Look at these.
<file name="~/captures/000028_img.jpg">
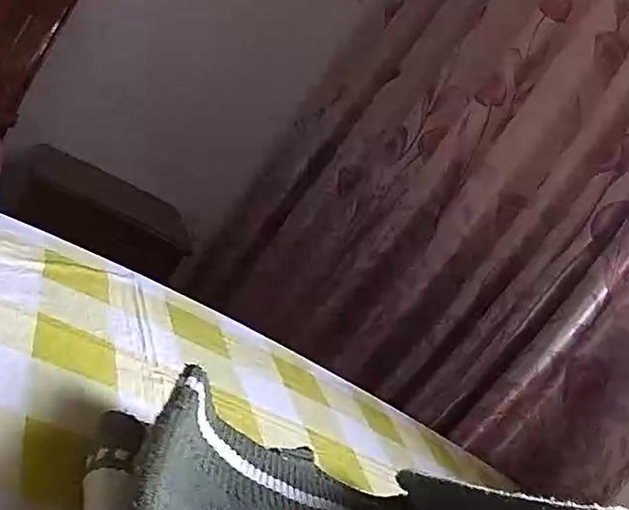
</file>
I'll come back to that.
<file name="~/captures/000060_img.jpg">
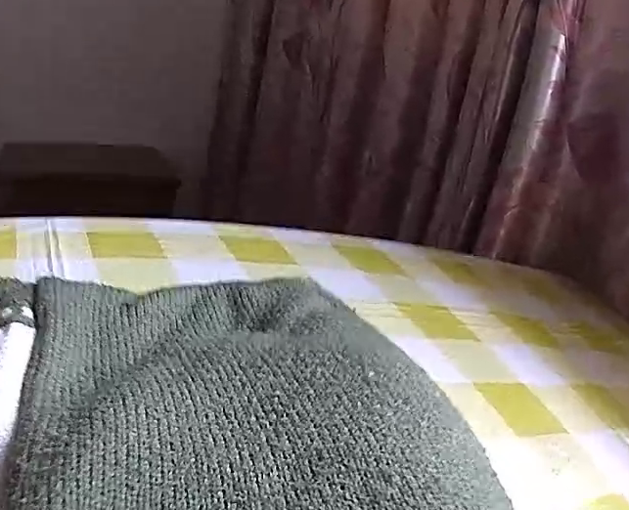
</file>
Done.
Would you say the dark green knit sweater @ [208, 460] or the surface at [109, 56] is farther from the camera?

The surface at [109, 56].

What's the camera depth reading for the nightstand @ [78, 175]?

1.43 metres.

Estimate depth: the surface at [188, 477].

0.15 metres.

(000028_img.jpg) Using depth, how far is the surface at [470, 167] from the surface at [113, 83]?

1.09 metres.

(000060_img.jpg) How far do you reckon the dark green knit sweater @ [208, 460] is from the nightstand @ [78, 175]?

1.41 metres.

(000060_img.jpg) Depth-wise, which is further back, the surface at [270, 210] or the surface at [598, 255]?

The surface at [270, 210].

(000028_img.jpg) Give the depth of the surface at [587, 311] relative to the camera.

0.75 metres.

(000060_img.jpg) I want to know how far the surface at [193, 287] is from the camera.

0.28 metres.

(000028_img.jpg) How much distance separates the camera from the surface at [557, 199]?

0.90 metres.

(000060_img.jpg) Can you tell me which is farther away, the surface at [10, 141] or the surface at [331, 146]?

The surface at [10, 141].

